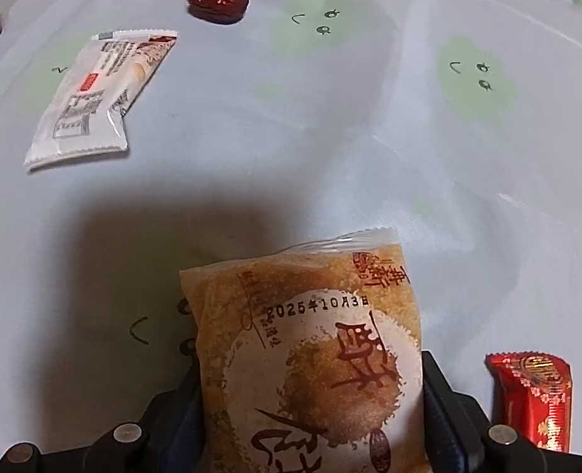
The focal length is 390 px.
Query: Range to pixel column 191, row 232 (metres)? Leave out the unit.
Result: 0.135
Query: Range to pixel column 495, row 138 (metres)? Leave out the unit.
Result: 0.159
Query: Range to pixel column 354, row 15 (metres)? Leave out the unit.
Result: 0.187
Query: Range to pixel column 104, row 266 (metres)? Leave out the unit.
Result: 0.129
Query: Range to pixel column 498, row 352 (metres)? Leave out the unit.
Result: 0.121
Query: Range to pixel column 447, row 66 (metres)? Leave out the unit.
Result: 0.176
